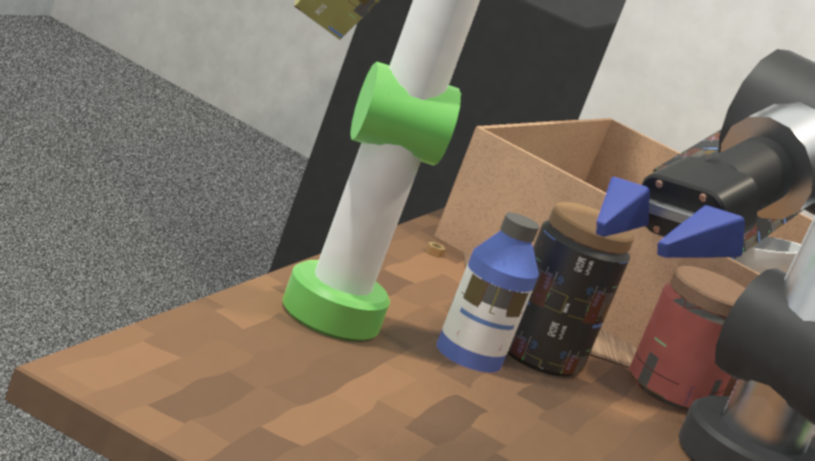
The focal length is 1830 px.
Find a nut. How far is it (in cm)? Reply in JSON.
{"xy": [435, 250], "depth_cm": 176.0}
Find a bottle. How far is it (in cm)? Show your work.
Location: (491, 297)
Edge pixels: (464, 366), (524, 216)
Apparent span = √((524 - 464)² + (366 - 216)²) = 162 px
Actual span ≈ 13.4 cm
Depth = focal length · actual span / apparent span = 1830 · 13.4 / 162 = 151.4 cm
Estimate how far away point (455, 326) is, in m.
1.521
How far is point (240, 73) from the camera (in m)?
5.047
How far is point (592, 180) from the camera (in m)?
2.052
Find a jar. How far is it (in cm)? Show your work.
Location: (685, 338)
Edge pixels: (666, 403), (721, 275)
Apparent span = √((721 - 666)² + (403 - 275)²) = 139 px
Actual span ≈ 12.6 cm
Depth = focal length · actual span / apparent span = 1830 · 12.6 / 139 = 165.9 cm
